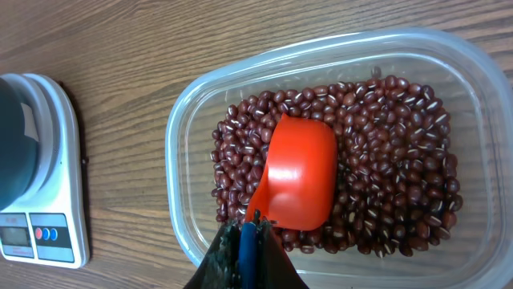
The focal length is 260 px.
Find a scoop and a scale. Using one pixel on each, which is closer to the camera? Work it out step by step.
Scoop: pixel (305, 135), depth ≈ 13.7 cm
Scale: pixel (43, 233), depth ≈ 28.9 cm
Comparison: 13.7 < 28.9
Answer: scoop
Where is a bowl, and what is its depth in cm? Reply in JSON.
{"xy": [482, 117], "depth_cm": 14.7}
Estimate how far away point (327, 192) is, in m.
0.134
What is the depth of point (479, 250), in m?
0.150
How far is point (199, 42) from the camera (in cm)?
23.0
